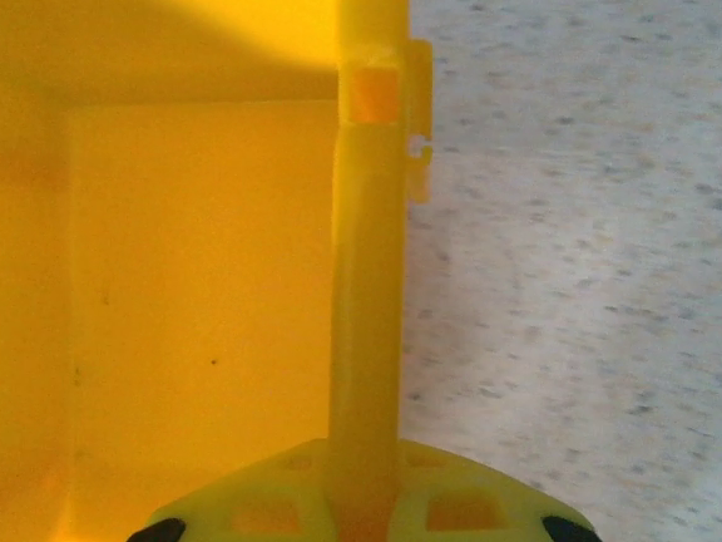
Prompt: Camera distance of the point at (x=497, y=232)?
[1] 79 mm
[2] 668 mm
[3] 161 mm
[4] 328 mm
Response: 3

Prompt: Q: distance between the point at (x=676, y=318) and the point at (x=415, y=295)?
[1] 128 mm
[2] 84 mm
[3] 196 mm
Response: 2

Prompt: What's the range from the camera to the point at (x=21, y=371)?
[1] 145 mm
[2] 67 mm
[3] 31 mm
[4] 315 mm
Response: 1

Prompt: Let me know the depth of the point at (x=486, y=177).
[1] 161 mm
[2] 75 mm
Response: 1

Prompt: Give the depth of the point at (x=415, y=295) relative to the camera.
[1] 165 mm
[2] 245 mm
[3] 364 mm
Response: 1

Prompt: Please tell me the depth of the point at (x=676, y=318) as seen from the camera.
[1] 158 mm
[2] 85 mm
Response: 1

